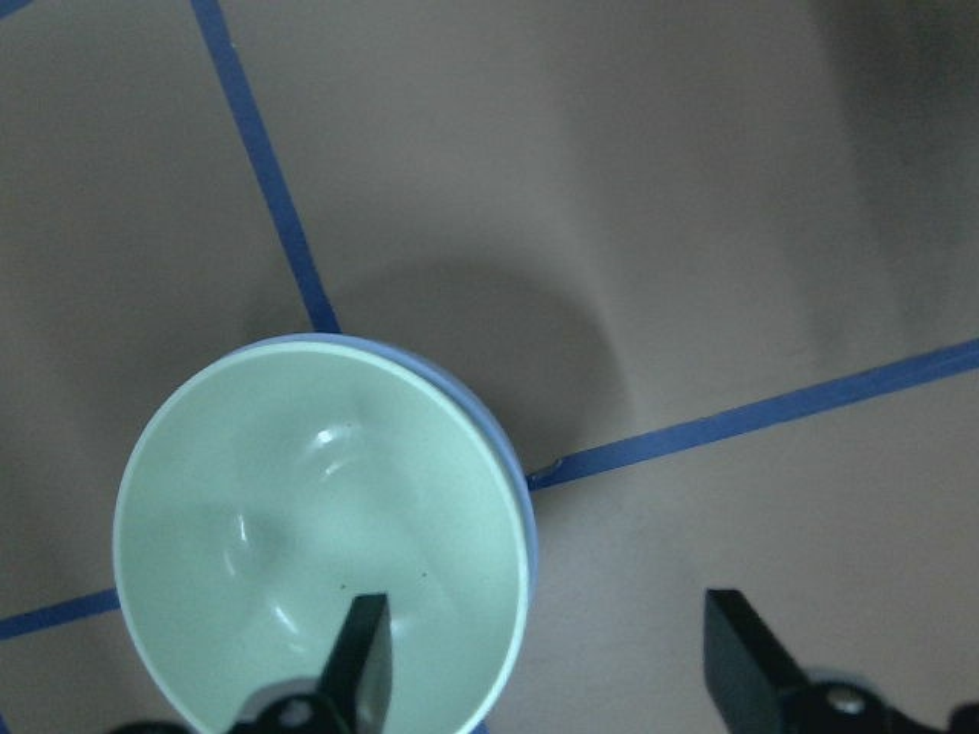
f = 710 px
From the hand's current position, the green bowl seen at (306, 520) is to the left.
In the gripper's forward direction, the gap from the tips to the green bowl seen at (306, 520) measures 11.8 centimetres.
